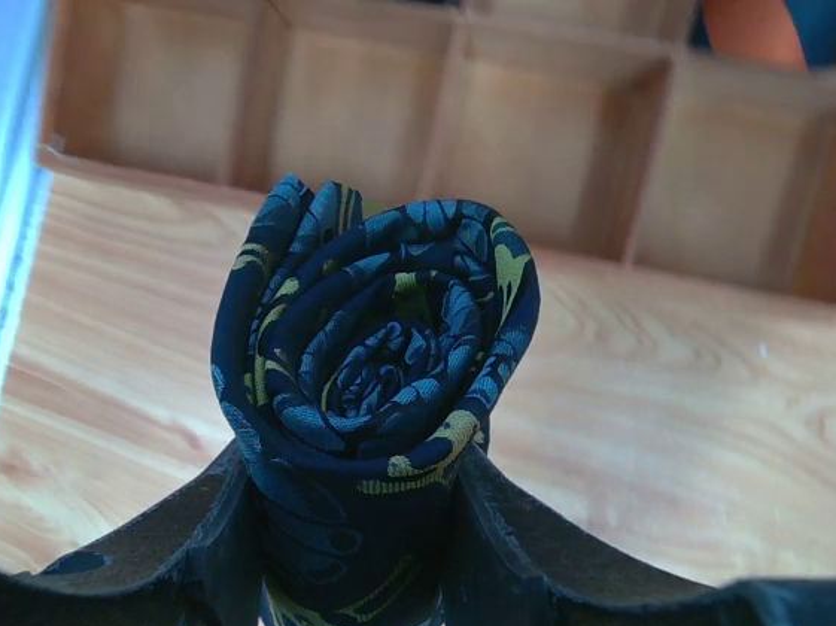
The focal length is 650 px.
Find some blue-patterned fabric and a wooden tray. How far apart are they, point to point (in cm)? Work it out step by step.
Blue-patterned fabric: pixel (376, 319), depth ≈ 12.5 cm
Wooden tray: pixel (669, 160), depth ≈ 28.2 cm
Difference across the image ≈ 15.5 cm
Depth difference = 28.2 - 12.5 = 15.7 cm
Total distance = √(difference across the image² + depth difference²) = √(15.5² + 15.7²) = 22.1 cm
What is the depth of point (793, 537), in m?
0.304
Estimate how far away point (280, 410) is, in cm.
10.7
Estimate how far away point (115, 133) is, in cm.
31.3
